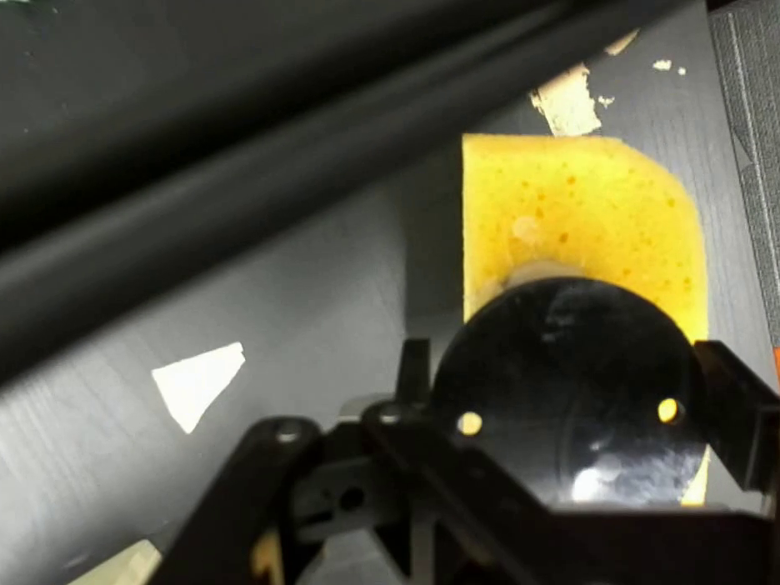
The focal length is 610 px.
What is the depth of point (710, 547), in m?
0.088
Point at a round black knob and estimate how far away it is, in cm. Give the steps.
Position in the image: (567, 407)
Opposite edges: (477, 312), (693, 474)
Span in pixels = sqrt((693 - 477)**2 + (474 - 312)**2) = 270 px
Real span ~ 6.4 cm
Depth = focal length * real span / span in pixels = 610 * 6.4 / 270 = 14.5 cm
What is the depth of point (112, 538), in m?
0.345
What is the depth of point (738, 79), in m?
1.050
